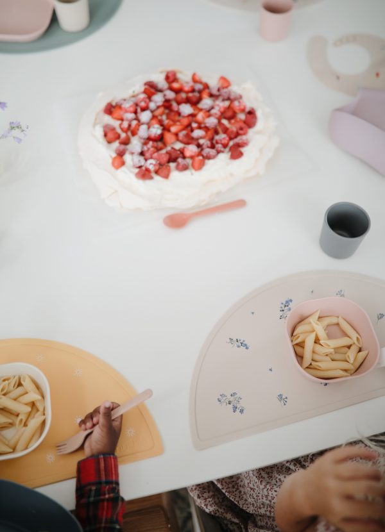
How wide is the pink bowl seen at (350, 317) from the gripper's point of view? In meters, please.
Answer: 0.13 meters
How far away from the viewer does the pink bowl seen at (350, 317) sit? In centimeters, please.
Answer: 98 centimeters
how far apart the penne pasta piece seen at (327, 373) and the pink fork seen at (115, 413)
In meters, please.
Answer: 0.28 meters
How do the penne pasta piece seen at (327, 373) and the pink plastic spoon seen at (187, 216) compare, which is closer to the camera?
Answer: the penne pasta piece
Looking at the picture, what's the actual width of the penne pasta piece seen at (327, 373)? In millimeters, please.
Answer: 11 millimeters
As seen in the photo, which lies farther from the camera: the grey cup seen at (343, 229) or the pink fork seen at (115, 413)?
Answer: the grey cup
